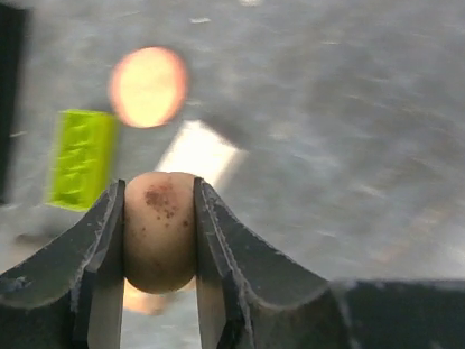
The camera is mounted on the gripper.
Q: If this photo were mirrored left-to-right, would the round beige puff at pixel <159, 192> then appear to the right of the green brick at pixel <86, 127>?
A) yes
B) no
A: B)
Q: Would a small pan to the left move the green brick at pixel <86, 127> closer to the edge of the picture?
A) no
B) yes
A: A)
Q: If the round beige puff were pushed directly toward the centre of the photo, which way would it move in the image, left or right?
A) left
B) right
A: B)
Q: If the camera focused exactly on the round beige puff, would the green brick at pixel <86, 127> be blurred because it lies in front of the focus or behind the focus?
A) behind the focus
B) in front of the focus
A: A)
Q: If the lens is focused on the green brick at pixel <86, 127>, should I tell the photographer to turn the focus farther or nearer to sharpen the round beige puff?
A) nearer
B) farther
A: A)
